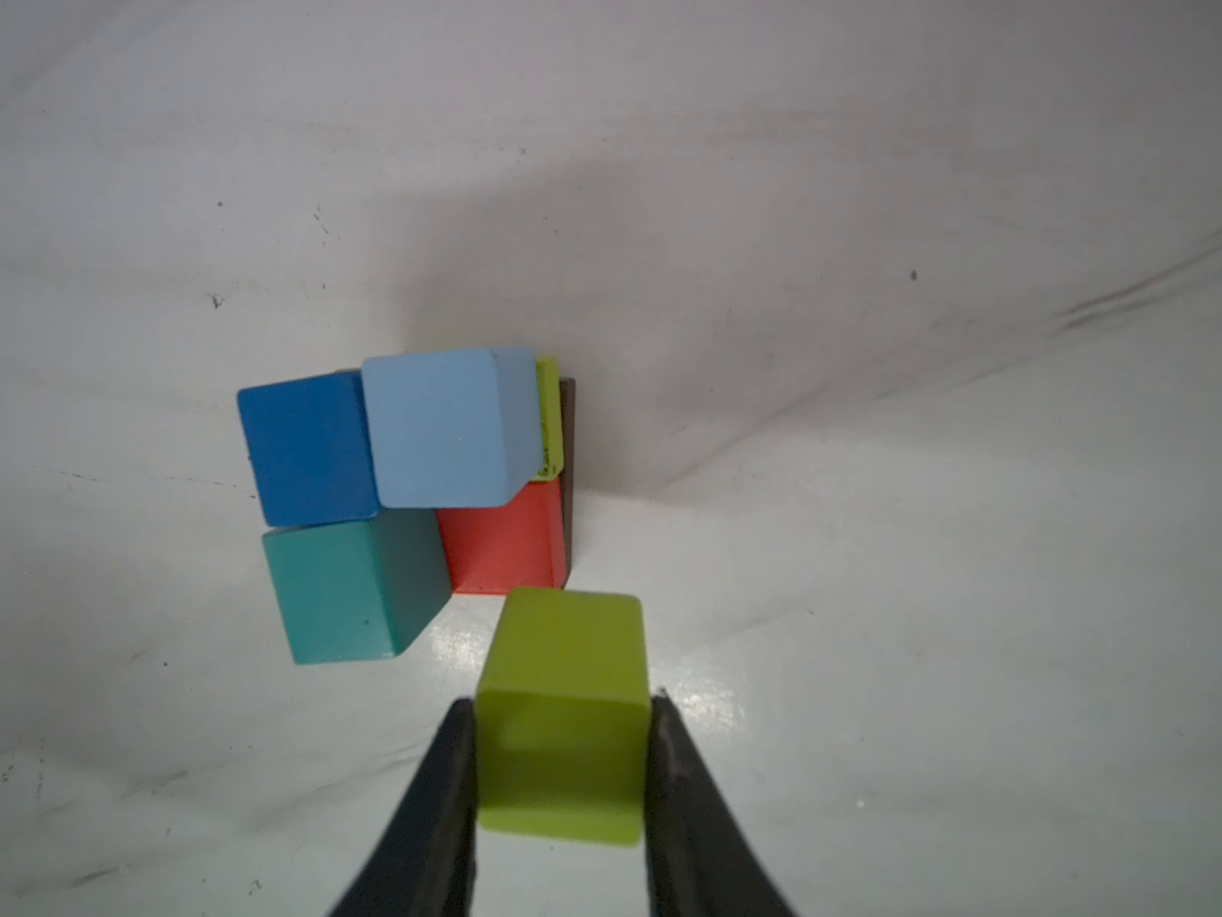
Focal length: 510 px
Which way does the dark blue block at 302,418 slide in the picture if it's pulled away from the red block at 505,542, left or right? Left.
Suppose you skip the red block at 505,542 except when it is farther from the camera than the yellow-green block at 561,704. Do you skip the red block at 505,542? No.
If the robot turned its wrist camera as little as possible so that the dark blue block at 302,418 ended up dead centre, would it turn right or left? Left.
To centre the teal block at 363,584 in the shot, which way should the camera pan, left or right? Left.
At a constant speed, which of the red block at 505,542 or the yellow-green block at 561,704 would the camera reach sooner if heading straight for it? The yellow-green block.
